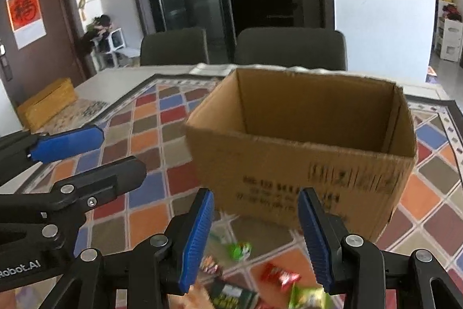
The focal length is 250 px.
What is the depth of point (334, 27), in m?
1.263
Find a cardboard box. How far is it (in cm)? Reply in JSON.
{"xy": [363, 160], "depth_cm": 17.9}
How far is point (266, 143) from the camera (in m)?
0.208
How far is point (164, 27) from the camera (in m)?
1.835
